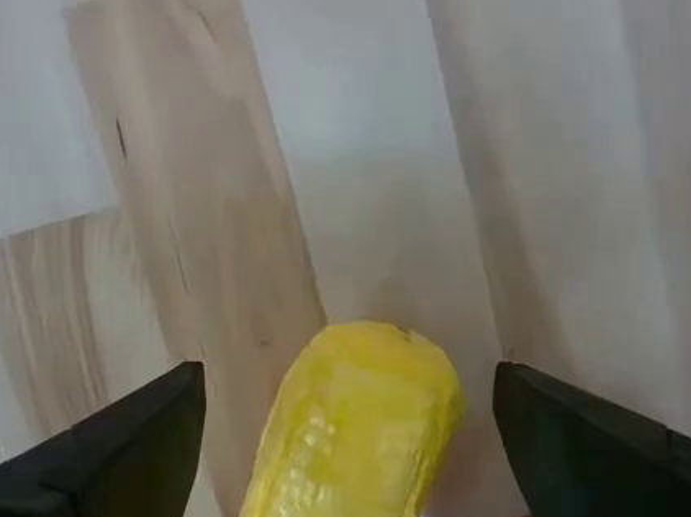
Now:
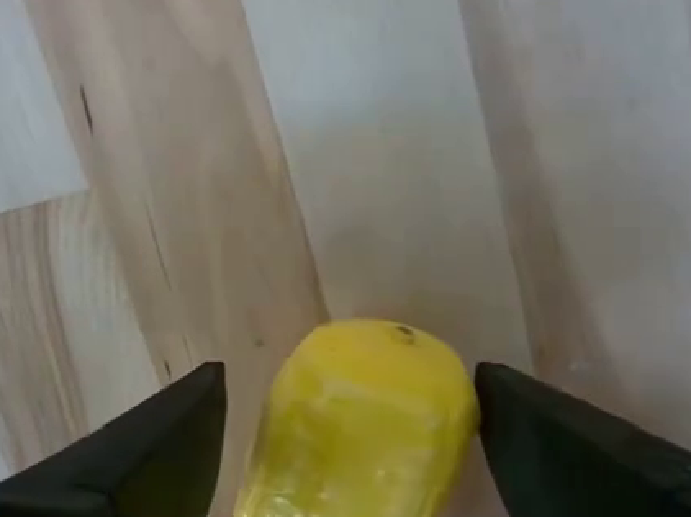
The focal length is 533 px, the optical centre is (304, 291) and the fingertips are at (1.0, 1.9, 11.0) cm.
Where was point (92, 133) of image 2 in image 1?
[125, 159]
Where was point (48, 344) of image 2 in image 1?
[78, 341]
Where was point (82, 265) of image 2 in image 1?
[112, 272]
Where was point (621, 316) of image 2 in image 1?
[580, 318]
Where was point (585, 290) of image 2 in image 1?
[549, 297]
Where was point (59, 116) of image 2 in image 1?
[97, 145]
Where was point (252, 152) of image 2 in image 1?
[263, 178]
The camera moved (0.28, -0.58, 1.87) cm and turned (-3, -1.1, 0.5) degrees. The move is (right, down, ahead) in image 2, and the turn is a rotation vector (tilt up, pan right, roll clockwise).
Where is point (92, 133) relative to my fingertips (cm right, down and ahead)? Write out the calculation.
Same point in image 1: (125, 159)
Lens distortion: small
Without the rotation = (125, 159) rotated by (3, 1.1, -0.5) degrees = (133, 131)
Disparity in x = 133 - 92 = 41 px
Pixels from centre = 133 - 304 = -171 px
Depth = (focal length × move right - pixels from centre × move ahead) / disparity = (533 × 0.28 - (-171) × 1.87) / 41 = (149.24 - (-319.77)) / 41 = 469.01 / 41 = 11.4 cm
Right of the camera = (x - centre x) × depth / focal length = (92 - 304) × 11.4 / 533 = -4.5 cm
Down from the camera = (y - centre y) × depth / focal length = (133 - 291) × 11.4 / 533 = -3.4 cm
Offset = (right, down, depth) - fingertips = (-4.5, -3.4, 11.4) - (1.0, 1.9, 11.0) = (-5.5, -5.3, 0.4) cm
Is that point where the fingertips would close? no
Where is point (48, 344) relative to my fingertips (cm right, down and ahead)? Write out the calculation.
Same point in image 1: (78, 341)
Lens distortion: small
Without the rotation = (78, 341) rotated by (3, 1.1, -0.5) degrees = (91, 315)
Disparity in x = 91 - 48 = 43 px
Pixels from centre = 91 - 304 = -213 px
Depth = (focal length × move right - pixels from centre × move ahead) / disparity = (533 × 0.28 - (-213) × 1.87) / 43 = (149.24 - (-398.31)) / 43 = 547.55 / 43 = 12.7 cm
Right of the camera = (x - centre x) × depth / focal length = (48 - 304) × 12.7 / 533 = -6.1 cm
Down from the camera = (y - centre y) × depth / focal length = (344 - 291) × 12.7 / 533 = 1.3 cm
Offset = (right, down, depth) - fingertips = (-6.1, 1.3, 12.7) - (1.0, 1.9, 11.0) = (-7.1, -0.6, 1.7) cm
Is that point where the fingertips would close? no
